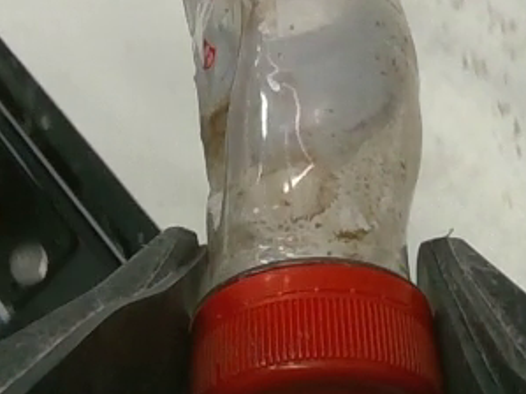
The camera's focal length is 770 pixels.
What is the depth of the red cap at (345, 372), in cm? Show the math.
Real span ≈ 3.6 cm
Edges: (192, 372), (438, 372)
Span in the image = 438 - 192 = 246 px
Depth = focal length * real span / span in the image = 770 * 3.6 / 246 = 11.3 cm
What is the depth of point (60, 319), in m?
0.096
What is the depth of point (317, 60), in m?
0.139
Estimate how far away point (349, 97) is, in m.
0.137
